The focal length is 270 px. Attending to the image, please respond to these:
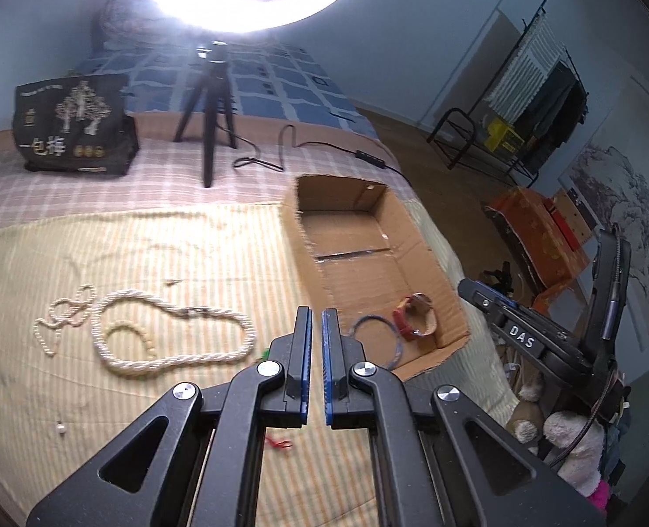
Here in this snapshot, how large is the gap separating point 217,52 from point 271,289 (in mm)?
307

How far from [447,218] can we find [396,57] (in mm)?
1154

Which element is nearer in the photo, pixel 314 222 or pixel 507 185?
pixel 314 222

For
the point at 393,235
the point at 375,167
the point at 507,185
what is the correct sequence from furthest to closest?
the point at 507,185
the point at 375,167
the point at 393,235

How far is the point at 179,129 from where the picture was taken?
35.5cm

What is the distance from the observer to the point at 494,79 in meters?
1.213

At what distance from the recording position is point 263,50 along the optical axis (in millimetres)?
884

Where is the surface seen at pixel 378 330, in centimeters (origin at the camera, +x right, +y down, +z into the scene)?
(6.6, 8.1, 31.6)

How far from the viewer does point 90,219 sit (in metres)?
0.238

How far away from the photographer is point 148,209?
281 mm

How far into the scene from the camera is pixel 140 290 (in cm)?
22.9

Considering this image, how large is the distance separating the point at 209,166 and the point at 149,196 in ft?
0.317

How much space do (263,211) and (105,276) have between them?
0.223 m

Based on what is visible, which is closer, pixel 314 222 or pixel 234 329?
pixel 234 329

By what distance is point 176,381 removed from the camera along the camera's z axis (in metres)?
0.206

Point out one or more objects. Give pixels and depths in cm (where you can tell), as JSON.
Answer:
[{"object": "single pearl pendant", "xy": [59, 429]}, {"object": "black tripod", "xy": [209, 115], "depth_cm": 29.7}, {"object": "open cardboard box", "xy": [419, 242], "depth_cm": 36.4}, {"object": "thin blue bangle", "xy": [375, 334]}, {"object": "thick twisted cream rope necklace", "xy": [173, 334]}, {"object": "thin tangled pearl strand", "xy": [66, 316]}]

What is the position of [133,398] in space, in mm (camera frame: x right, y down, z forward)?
(-170, 127, 177)

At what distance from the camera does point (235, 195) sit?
35.7 centimetres
